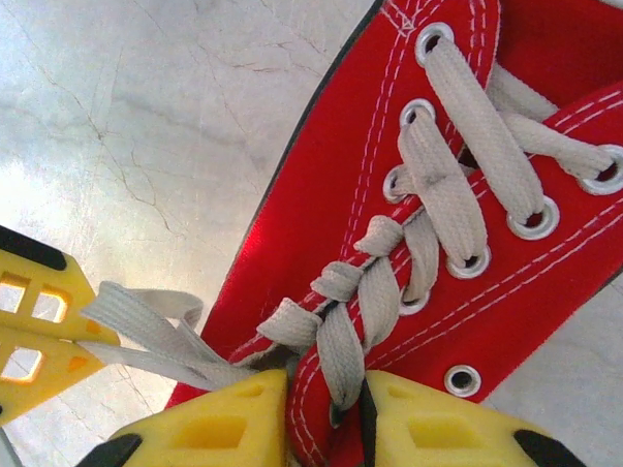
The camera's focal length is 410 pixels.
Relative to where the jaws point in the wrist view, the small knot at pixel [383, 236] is 35 mm up.
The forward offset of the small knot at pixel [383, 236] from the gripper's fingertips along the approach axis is 9 mm.
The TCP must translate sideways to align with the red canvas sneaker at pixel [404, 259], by 16 mm right.
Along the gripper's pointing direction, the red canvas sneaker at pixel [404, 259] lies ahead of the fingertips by 6 mm.
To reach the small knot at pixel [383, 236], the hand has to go right.
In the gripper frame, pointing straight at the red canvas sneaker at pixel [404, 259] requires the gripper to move up.
